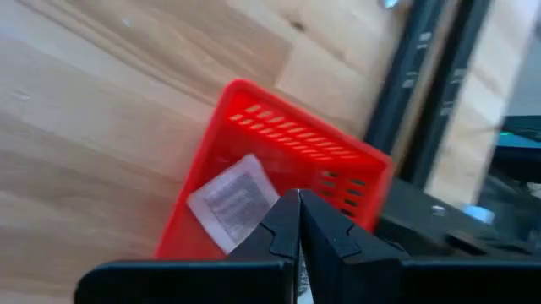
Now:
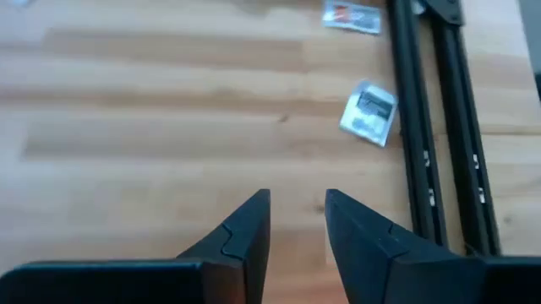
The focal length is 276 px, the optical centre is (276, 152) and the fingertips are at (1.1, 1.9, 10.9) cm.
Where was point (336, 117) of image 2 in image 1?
out of view
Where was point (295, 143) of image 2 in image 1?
out of view
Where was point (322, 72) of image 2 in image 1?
out of view
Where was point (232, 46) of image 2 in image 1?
out of view
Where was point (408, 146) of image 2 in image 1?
[409, 23]
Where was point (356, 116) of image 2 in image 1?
out of view
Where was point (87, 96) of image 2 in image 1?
out of view
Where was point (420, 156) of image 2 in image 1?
[416, 37]
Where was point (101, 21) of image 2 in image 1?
out of view
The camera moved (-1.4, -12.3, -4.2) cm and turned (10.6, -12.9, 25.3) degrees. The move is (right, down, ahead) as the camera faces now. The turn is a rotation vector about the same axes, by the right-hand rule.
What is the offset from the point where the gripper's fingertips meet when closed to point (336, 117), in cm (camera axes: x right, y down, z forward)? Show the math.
Match in image 1: out of view, so can't triangulate
Depth ≈ 28.4 cm
Right of the camera = (x - centre x) · depth / focal length = (336 - 276) · 28.4 / 276 = 6.2 cm
Down from the camera = (y - centre y) · depth / focal length = (117 - 152) · 28.4 / 276 = -3.6 cm
From the fingertips = (right, down, depth) - fingertips = (6.2, -3.6, 28.4) - (1.1, 1.9, 10.9) = (5.1, -5.5, 17.5) cm
Between the fingers? no
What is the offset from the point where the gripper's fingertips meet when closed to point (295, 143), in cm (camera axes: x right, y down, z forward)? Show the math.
Match in image 1: out of view, so can't triangulate
Depth ≈ 26.8 cm
Right of the camera = (x - centre x) · depth / focal length = (295 - 276) · 26.8 / 276 = 1.8 cm
Down from the camera = (y - centre y) · depth / focal length = (143 - 152) · 26.8 / 276 = -0.9 cm
From the fingertips = (right, down, depth) - fingertips = (1.8, -0.9, 26.8) - (1.1, 1.9, 10.9) = (0.7, -2.8, 15.9) cm
Between the fingers? no
